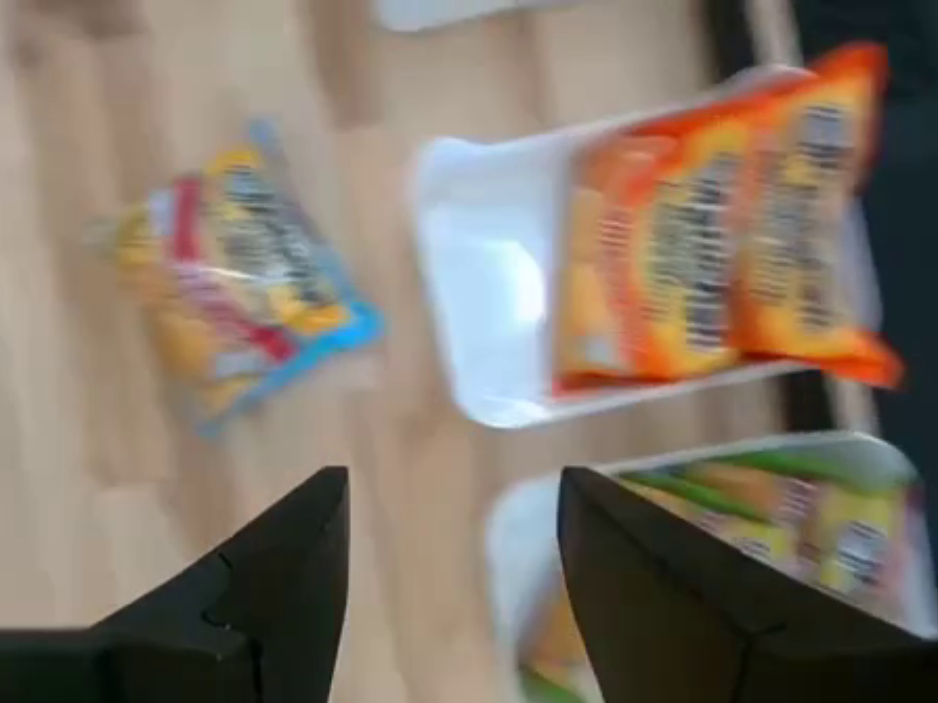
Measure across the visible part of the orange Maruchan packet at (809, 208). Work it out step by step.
Actual size ≈ 12.5 cm
Edges: (802, 79), (818, 364)
Apparent size = √((818 − 802)² + (364 − 79)²) = 285 px
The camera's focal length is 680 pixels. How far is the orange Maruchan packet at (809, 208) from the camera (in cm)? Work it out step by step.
Depth = focal length × actual size / apparent size = 680 × 12.5 / 285 = 29.8 cm
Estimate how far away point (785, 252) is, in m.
0.294
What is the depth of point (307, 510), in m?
0.087
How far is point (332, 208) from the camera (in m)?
0.397
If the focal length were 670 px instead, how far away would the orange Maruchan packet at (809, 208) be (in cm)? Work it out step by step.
Depth = focal length × actual size / apparent size = 670 × 12.5 / 285 = 29.4 cm
